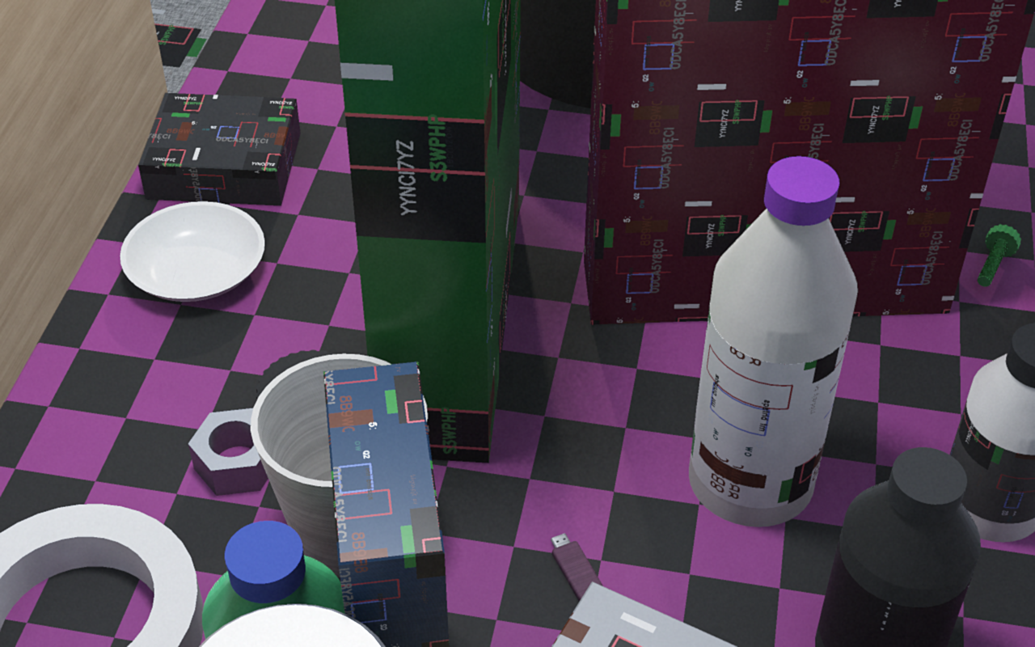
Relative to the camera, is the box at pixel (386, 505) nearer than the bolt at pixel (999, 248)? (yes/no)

Yes

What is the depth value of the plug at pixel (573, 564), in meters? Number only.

0.757

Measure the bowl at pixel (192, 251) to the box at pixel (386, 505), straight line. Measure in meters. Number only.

0.388

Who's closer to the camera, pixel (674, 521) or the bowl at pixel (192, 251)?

pixel (674, 521)

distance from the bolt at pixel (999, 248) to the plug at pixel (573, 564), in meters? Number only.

0.332

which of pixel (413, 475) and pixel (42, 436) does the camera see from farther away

pixel (42, 436)

